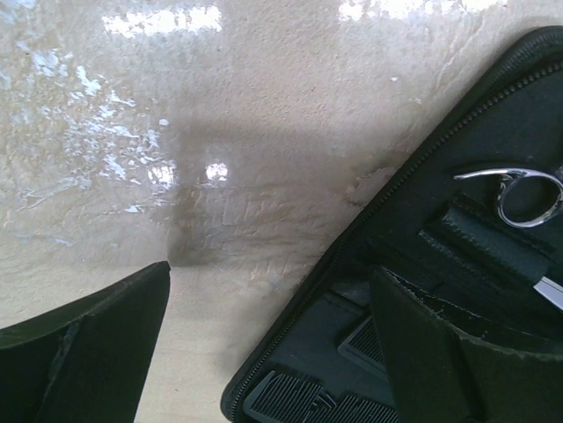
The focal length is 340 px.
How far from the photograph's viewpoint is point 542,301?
154 millimetres

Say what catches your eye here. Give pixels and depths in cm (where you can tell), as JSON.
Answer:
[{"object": "scissors ring", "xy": [506, 174]}, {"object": "comb", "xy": [299, 401], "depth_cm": 16.9}]

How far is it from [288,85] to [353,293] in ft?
0.297

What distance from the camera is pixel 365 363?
0.165m

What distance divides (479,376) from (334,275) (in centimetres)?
8.4

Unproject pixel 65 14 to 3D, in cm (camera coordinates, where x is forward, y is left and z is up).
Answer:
(10.9, 7.1, 6.4)

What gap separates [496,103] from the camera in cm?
11.1

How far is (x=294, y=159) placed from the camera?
0.132 meters

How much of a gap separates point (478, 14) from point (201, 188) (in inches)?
4.45

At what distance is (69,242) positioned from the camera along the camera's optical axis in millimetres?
151

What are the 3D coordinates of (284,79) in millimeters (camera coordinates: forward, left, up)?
(118, 1, 46)

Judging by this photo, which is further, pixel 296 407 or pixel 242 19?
pixel 296 407

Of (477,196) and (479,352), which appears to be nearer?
(479,352)

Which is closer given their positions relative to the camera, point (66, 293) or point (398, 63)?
point (398, 63)

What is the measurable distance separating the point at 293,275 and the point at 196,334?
0.064 m

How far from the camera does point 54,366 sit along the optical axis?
0.074 meters

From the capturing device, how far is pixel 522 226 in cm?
13.0

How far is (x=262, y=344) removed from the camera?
16.0cm
